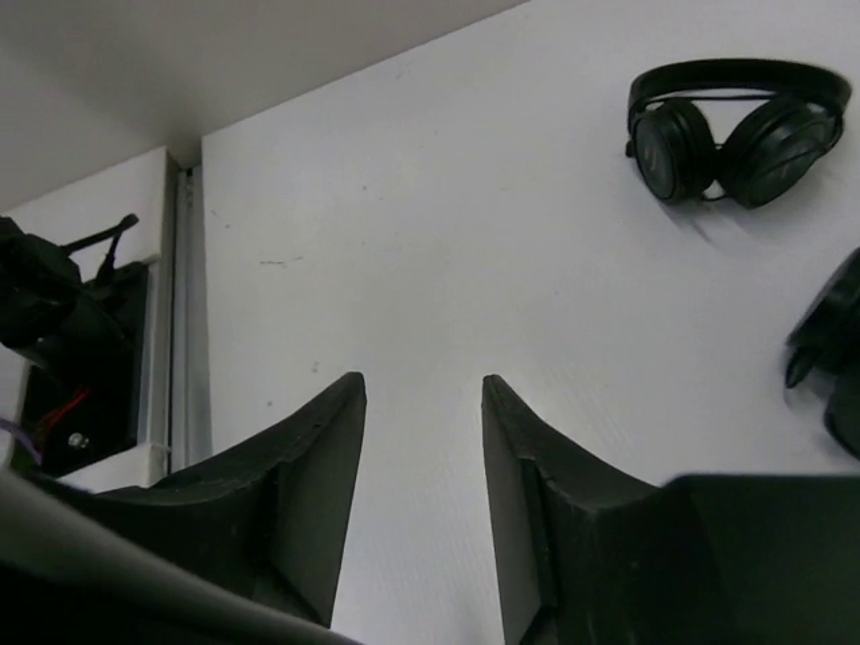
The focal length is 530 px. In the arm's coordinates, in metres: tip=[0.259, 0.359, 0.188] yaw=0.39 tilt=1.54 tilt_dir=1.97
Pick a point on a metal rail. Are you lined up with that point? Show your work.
Metal rail: pixel (182, 337)
Spot straight below the gripper: (505, 548)
Gap right in the picture ≈ -0.257 m
Gap up in the picture ≈ 0.176 m
Picture right, in the arm's axes = (cos(yaw), sin(yaw)) = (cos(0.39), sin(0.39)) = (0.925, 0.380)
Picture up, in the arm's axes = (-sin(yaw), cos(yaw)) = (-0.380, 0.925)
Move = gap right × picture right + gap up × picture up = -0.257 × (0.925, 0.380) + 0.176 × (-0.380, 0.925) = (-0.305, 0.065) m
New position = tip + move = (0.259, 0.359) + (-0.305, 0.065) = (-0.046, 0.424) m
Distance to move = √((-0.305)² + 0.065²) = 0.312 m
Lined up (within 0.02 m)? 0.312 ≥ 0.02, so no
